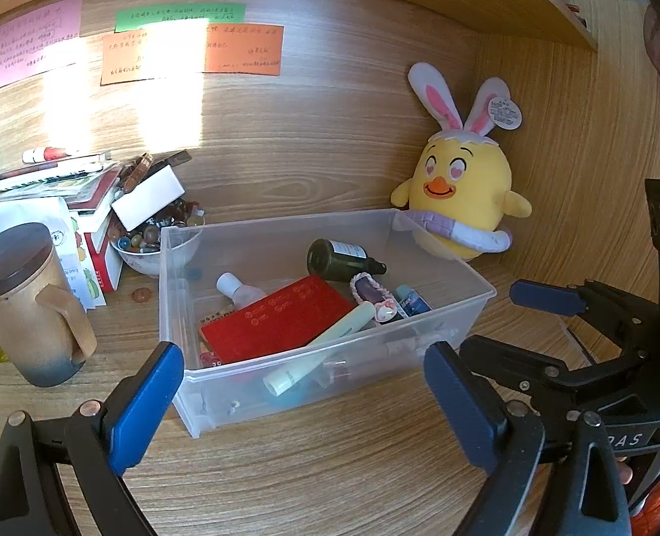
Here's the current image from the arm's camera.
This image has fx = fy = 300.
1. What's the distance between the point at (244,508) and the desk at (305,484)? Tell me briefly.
My estimate is 4.2 cm.
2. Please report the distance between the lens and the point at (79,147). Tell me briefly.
The camera is 23.6 cm from the point at (79,147).
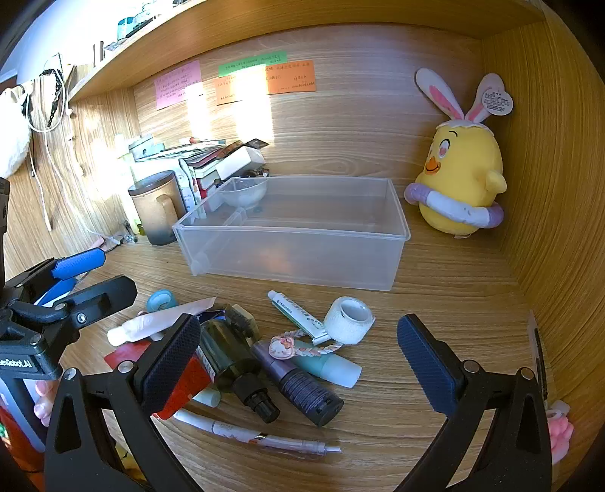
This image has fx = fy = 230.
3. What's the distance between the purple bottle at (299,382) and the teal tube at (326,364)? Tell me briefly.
My estimate is 3.0 cm.
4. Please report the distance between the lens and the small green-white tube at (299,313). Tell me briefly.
The camera is 20.8 cm from the small green-white tube at (299,313).
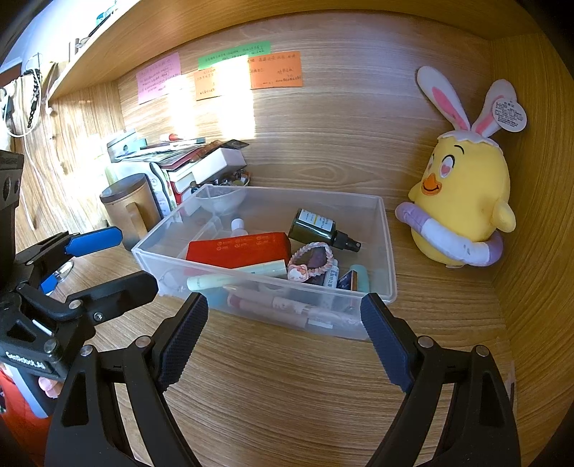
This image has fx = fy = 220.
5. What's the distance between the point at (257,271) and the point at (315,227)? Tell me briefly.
My estimate is 9.2 cm.
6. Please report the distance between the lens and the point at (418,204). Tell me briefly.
The camera is 23.9 cm from the point at (418,204).
